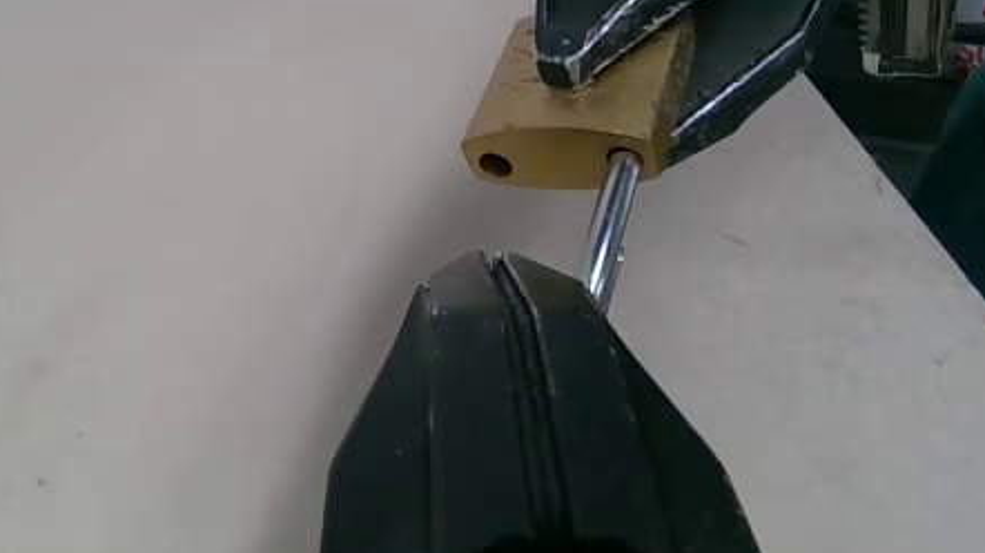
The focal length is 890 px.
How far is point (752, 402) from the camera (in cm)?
25.5
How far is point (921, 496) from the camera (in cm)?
23.6
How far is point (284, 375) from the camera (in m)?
0.258
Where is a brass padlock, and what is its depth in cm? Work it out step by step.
Pixel: (573, 103)
Edge pixels: (478, 104), (674, 104)
Span in pixels = 674 - 478 = 196 px
Actual span ≈ 2.2 cm
Depth = focal length × actual span / span in pixels = 890 × 2.2 / 196 = 10.0 cm
